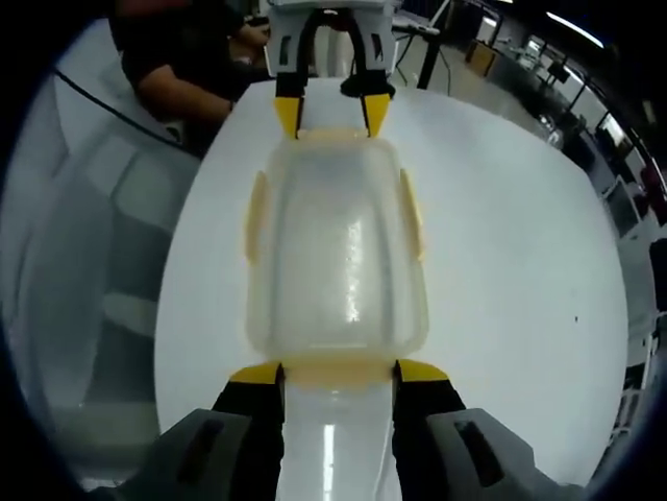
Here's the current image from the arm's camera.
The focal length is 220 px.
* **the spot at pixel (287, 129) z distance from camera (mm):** 165
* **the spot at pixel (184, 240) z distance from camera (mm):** 205
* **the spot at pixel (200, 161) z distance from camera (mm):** 255
